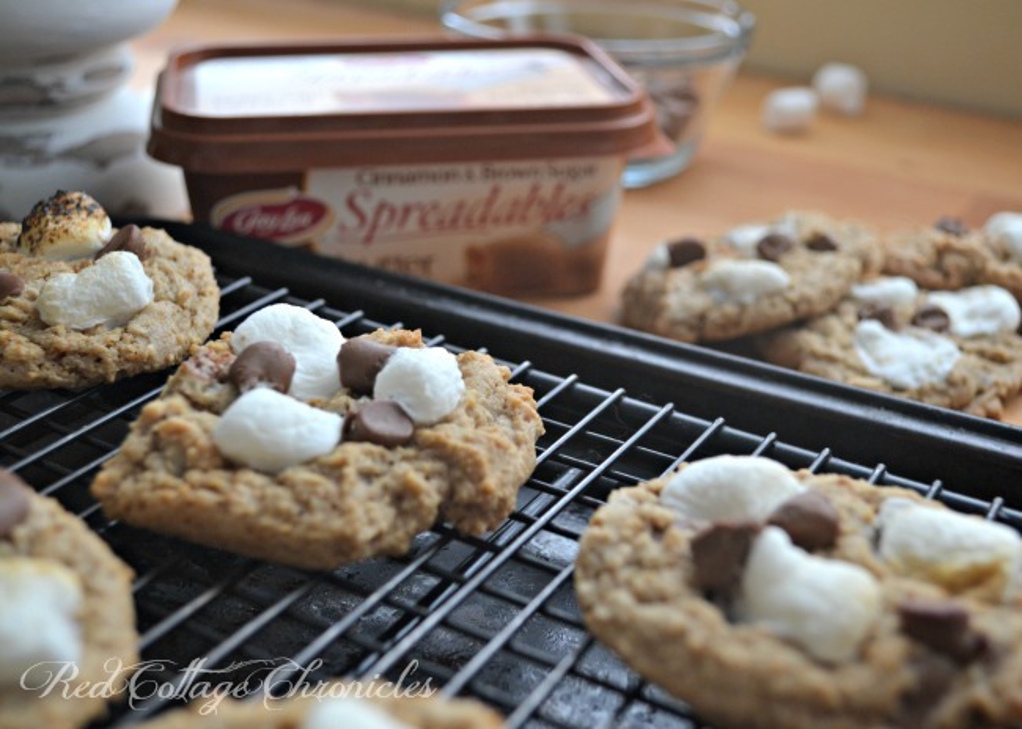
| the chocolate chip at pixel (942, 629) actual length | 1.3 centimetres. |
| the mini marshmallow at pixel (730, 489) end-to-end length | 2.1 centimetres. |
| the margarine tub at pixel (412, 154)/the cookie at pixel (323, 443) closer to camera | The cookie. |
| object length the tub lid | 10.6 centimetres. |
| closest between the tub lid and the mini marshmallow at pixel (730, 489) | The mini marshmallow. |
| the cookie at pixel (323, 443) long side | 6.9 centimetres. |
